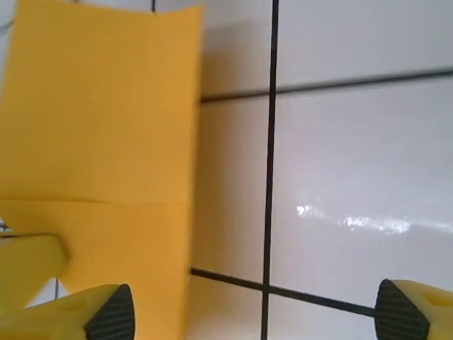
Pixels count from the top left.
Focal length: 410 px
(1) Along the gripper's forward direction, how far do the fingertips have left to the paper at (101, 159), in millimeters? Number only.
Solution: 105
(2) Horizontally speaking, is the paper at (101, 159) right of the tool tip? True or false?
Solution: False.
